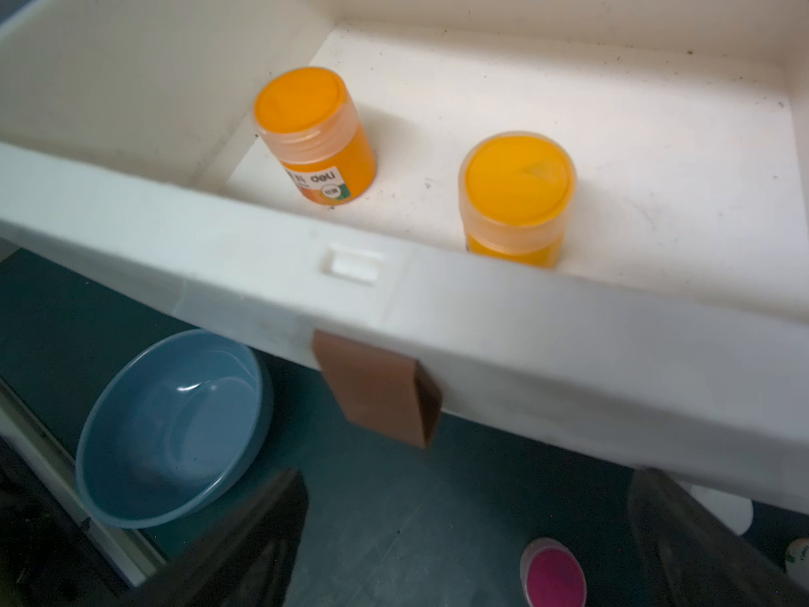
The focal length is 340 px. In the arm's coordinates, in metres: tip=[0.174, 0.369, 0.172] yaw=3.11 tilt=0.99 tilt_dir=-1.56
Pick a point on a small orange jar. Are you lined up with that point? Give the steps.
Small orange jar: pixel (307, 121)
Going straight down, the gripper lands at: (473, 505)
Offset right in the picture: about -0.055 m
Offset up in the picture: about 0.113 m
Picture right, in the arm's axes = (cos(yaw), sin(yaw)) = (cos(3.11), sin(3.11)) = (-1.000, 0.032)
Picture up, in the arm's axes = (-sin(yaw), cos(yaw)) = (-0.032, -1.000)
Move = offset right * picture right + offset up * picture up = -0.055 * (-1.000, 0.032) + 0.113 * (-0.032, -1.000) = (0.051, -0.115) m
Target = tip + move = (0.174, 0.369) + (0.051, -0.115) = (0.225, 0.254) m
Length of the move = sqrt(0.051^2 + (-0.115)^2) = 0.126 m
Lined up (within 0.02 m)? 0.126 >= 0.02, so no
